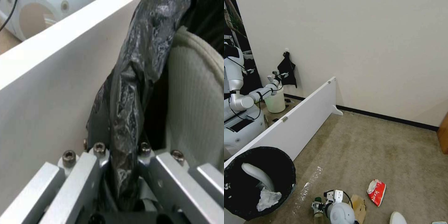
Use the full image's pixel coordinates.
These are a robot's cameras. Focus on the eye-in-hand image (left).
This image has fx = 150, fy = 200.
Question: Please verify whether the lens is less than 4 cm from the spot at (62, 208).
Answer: no

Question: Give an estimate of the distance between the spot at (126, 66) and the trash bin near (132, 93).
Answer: roughly 1.4 cm

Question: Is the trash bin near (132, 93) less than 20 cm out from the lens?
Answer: yes

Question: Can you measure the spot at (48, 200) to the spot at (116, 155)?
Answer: roughly 4.3 cm

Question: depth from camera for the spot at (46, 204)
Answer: roughly 6.8 cm

